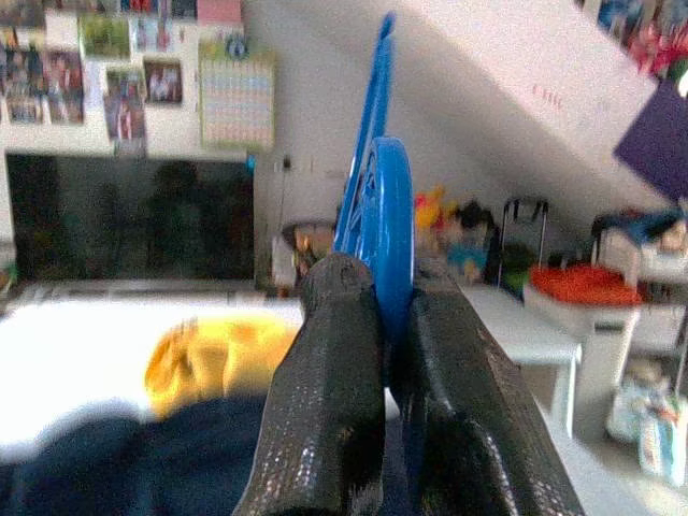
Q: Could you estimate how far the point at (582,455) is from the camera? Reply in plain English.
A: Estimated at 0.404m.
Q: depth of the point at (377,163)
Reply in plain English.
A: The point at (377,163) sits about 0.085m away.
Q: Camera-to-point at (168,421) range? Reply in plain English.
A: The depth is 0.278m.
Q: If I'm looking through this camera, how far away is the point at (300,393)? Reply in plain English.
A: 0.060m from the camera.
Q: distance camera the point at (487,369)
Reply in plain English.
A: I'd estimate 0.062m.
Q: How far into the scene is the point at (72,381), counting from the camera? Reply in plain English.
A: Close to 0.494m.
Q: Please report the distance between the lens and the point at (191,448). Reply in plain English.
A: It's roughly 0.254m from the lens.
